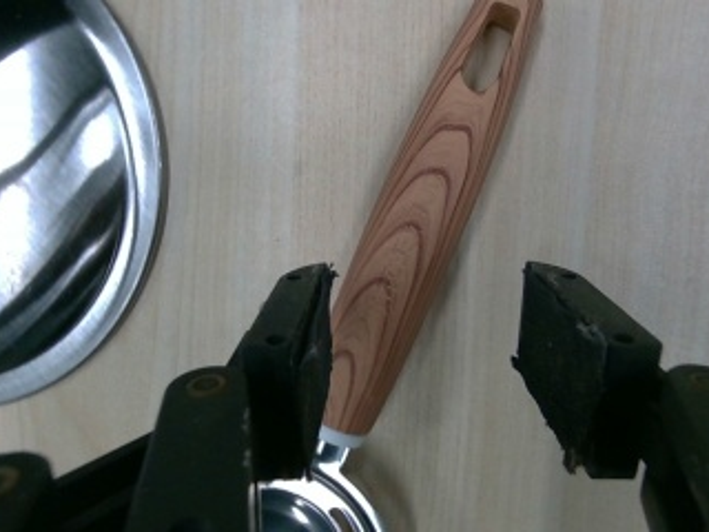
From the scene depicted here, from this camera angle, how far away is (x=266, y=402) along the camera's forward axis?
7.2cm

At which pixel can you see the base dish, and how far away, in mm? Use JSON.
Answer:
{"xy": [27, 200], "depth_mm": 151}

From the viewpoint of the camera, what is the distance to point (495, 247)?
137mm

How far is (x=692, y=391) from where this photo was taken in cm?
6.1

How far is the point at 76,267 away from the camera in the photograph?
15.2cm

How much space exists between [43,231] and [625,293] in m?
0.174

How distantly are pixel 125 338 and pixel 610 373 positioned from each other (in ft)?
0.457

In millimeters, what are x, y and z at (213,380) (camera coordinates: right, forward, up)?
(-20, 69, -16)

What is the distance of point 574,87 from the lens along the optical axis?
0.426 feet

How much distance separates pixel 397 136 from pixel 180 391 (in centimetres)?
9.6

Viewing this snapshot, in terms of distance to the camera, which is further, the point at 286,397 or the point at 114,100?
the point at 114,100

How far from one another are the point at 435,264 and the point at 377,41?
6.6 centimetres

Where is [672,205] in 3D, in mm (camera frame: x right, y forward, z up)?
(90, 129, 17)

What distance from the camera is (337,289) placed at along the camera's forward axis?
14.4cm

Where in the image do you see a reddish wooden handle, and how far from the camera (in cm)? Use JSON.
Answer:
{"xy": [417, 222], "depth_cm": 12.6}

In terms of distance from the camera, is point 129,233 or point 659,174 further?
point 129,233

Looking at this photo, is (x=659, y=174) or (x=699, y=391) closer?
(x=699, y=391)

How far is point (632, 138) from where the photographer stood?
5.07 inches

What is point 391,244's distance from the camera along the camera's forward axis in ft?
0.414
